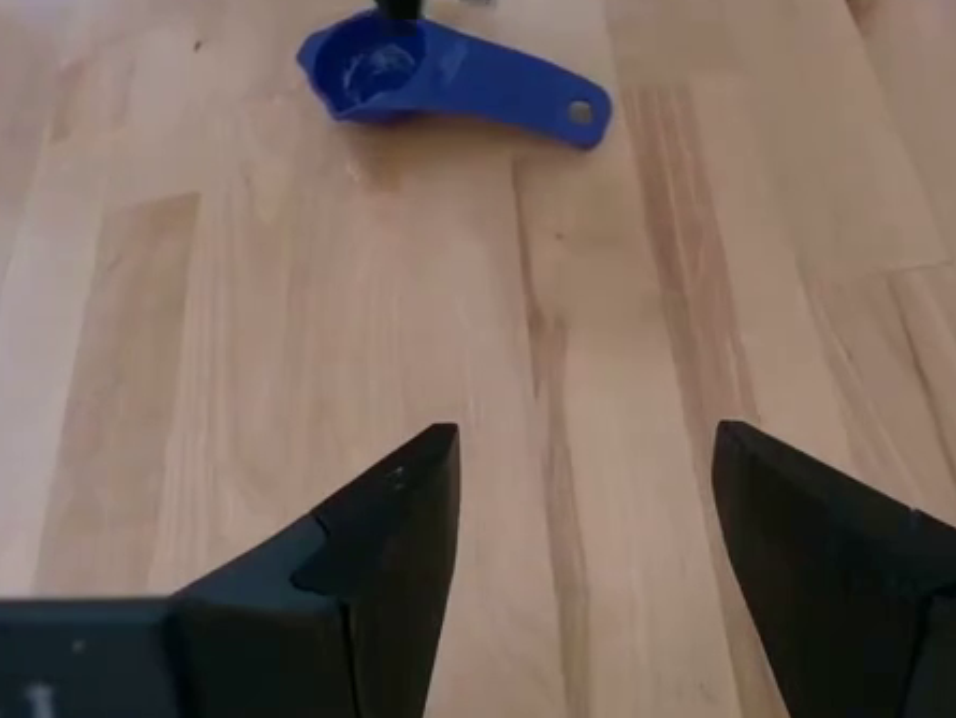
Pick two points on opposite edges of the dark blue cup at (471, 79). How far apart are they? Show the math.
Actual span ≈ 12.7 cm
Edges: (296, 59), (608, 95)
Span in pixels = √((608 - 296)² + (95 - 59)²) = 314 px
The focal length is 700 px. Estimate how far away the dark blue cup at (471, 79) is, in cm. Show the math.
Depth = focal length · actual span / span in pixels = 700 · 12.7 / 314 = 28.3 cm
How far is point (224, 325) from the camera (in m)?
0.27
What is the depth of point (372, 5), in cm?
32.7
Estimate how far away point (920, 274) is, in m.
0.22
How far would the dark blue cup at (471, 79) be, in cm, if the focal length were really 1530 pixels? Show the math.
Depth = focal length · actual span / span in pixels = 1530 · 12.7 / 314 = 61.9 cm
